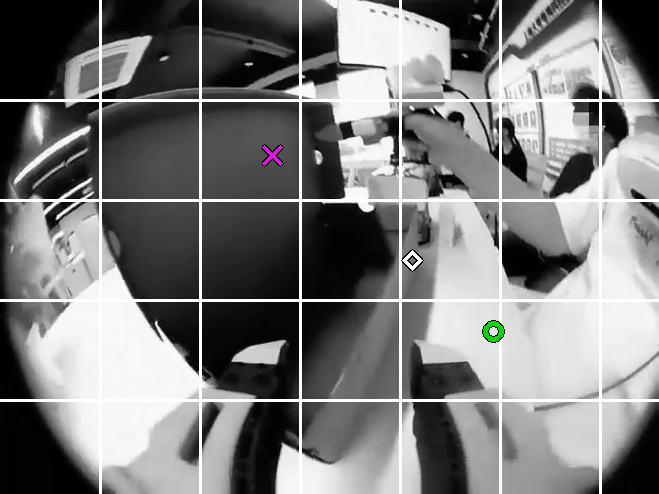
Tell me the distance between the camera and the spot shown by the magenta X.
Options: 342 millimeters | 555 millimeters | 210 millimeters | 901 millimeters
210 millimeters
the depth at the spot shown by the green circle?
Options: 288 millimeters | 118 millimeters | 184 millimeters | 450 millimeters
184 millimeters
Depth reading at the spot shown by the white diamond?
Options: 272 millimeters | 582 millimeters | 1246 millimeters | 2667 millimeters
272 millimeters
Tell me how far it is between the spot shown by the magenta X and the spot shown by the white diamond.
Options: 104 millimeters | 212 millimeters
212 millimeters
